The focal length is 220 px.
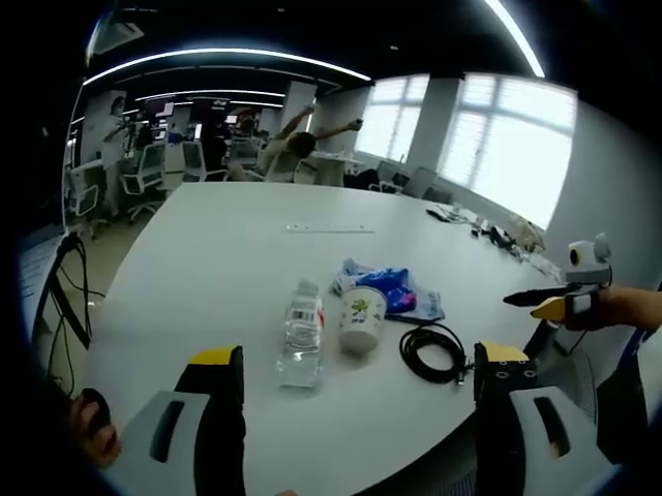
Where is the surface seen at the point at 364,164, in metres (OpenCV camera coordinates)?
(0.208, -1.576, 3.581)

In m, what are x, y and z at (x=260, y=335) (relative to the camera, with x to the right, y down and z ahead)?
(-0.133, 0.115, 0.280)

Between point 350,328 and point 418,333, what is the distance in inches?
5.66

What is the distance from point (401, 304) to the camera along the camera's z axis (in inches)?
15.36

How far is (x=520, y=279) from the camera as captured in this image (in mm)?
712

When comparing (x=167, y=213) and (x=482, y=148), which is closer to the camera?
(x=167, y=213)

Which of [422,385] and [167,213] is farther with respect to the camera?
[167,213]

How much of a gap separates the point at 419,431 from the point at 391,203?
1.131m

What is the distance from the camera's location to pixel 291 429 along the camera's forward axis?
0.575ft

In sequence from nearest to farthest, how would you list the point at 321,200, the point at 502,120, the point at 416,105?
the point at 321,200, the point at 502,120, the point at 416,105

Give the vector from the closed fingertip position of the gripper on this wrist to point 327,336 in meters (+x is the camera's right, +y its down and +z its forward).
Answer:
(-0.036, 0.072, 0.189)

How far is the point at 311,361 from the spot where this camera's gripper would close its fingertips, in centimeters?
16.9

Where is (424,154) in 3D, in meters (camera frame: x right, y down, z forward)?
(1.074, -1.508, 2.903)

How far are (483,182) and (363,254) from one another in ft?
8.048

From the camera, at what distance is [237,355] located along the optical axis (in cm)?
9.1

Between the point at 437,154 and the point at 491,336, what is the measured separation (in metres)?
2.974

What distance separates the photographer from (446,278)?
566 mm

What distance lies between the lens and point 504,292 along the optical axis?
572 mm

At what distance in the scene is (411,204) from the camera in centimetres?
133.3

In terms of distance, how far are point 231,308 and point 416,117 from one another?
382.8 cm

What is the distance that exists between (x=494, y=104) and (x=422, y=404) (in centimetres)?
317.2

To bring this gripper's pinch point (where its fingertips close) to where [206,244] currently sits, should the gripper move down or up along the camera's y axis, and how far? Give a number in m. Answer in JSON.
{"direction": "up", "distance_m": 0.077}

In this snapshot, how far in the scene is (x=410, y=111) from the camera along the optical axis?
309.5 cm

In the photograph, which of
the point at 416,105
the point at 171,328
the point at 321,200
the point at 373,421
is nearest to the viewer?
the point at 373,421

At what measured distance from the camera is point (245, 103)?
4.473 meters

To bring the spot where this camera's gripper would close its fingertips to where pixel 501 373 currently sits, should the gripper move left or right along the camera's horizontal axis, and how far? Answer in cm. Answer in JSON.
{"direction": "right", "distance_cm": 6.4}
